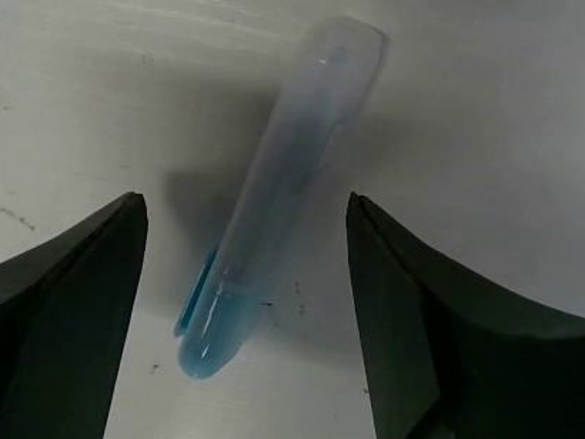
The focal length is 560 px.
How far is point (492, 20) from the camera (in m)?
0.130
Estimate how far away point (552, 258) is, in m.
0.161
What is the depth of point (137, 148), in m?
0.160
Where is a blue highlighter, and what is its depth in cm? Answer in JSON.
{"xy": [327, 87], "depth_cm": 14.3}
